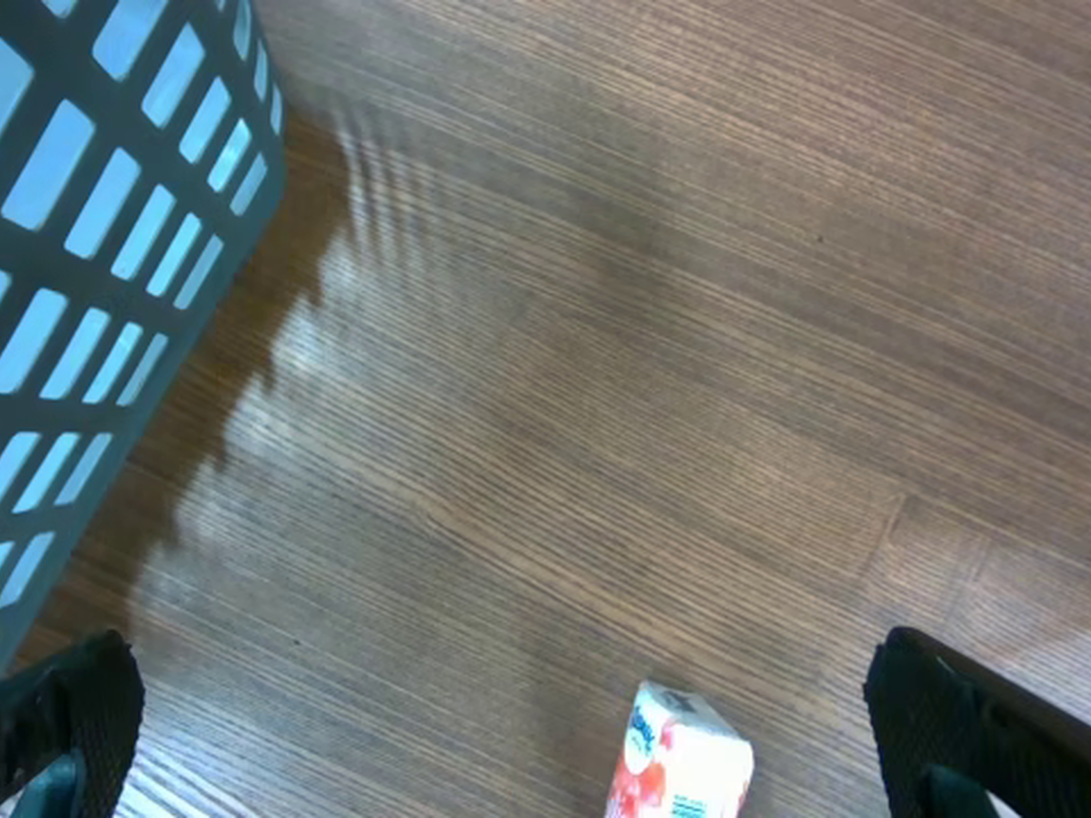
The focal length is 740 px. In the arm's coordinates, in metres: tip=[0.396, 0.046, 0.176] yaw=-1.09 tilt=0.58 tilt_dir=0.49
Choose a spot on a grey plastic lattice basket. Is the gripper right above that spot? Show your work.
Grey plastic lattice basket: pixel (35, 162)
Spot straight below the gripper: (510, 562)
Error right in the image ≈ -0.093 m
Error up in the image ≈ 0.087 m
Image right, in the arm's axes = (cos(yaw), sin(yaw)) = (cos(-1.09), sin(-1.09)) = (0.462, -0.887)
Image up, in the arm's axes = (-sin(yaw), cos(yaw)) = (0.887, 0.462)
Move = error right * image right + error up * image up = -0.093 * (0.462, -0.887) + 0.087 * (0.887, 0.462) = (0.034, 0.123) m
New position = tip + move = (0.396, 0.046) + (0.034, 0.123) = (0.430, 0.169) m
Length of the move = sqrt(0.034^2 + 0.123^2) = 0.128 m
Lined up (within 0.02 m)? 0.128 >= 0.02, so no
